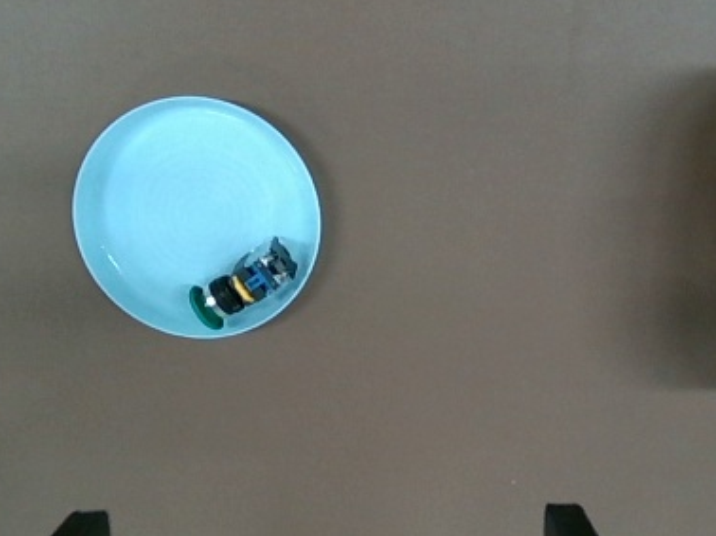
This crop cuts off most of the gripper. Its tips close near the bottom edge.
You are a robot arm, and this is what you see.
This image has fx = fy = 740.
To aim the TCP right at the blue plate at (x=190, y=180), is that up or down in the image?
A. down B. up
B.

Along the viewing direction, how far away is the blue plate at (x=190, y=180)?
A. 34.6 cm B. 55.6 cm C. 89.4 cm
B.

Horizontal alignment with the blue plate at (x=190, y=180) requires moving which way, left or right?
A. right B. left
B.

